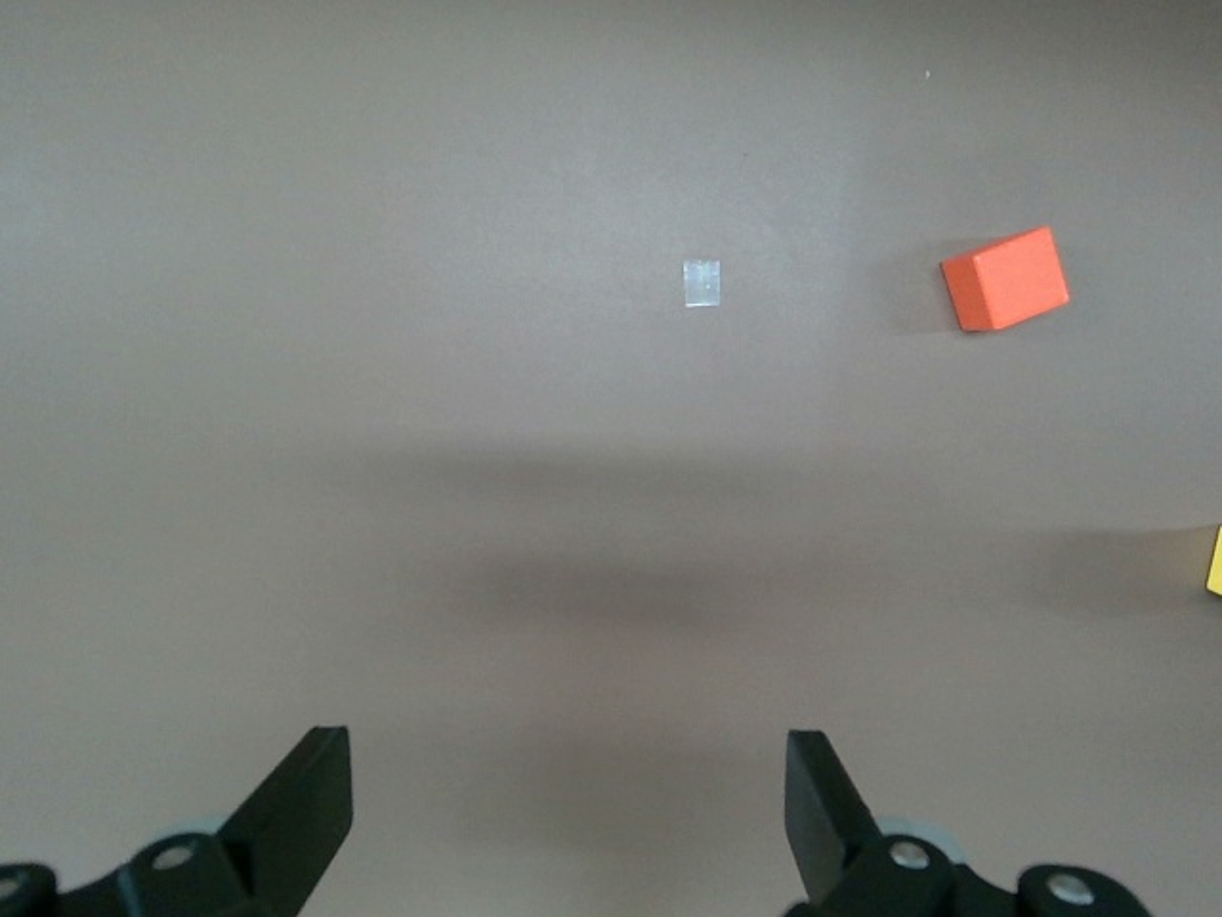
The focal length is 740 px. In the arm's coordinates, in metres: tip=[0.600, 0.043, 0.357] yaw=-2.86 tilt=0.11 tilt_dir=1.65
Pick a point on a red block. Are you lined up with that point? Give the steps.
Red block: pixel (1007, 281)
Going straight down, the gripper lands at: (614, 452)
Error right in the image ≈ 0.246 m
Error up in the image ≈ 0.111 m
Image right, in the arm's axes = (cos(yaw), sin(yaw)) = (cos(-2.86), sin(-2.86)) = (-0.961, -0.278)
Image up, in the arm's axes = (-sin(yaw), cos(yaw)) = (0.278, -0.961)
Move = error right * image right + error up * image up = 0.246 * (-0.961, -0.278) + 0.111 * (0.278, -0.961) = (-0.206, -0.175) m
New position = tip + move = (0.600, 0.043) + (-0.206, -0.175) = (0.394, -0.132) m
Distance to move = sqrt((-0.206)^2 + (-0.175)^2) = 0.270 m
Lined up (within 0.02 m)? 0.270 >= 0.02, so no
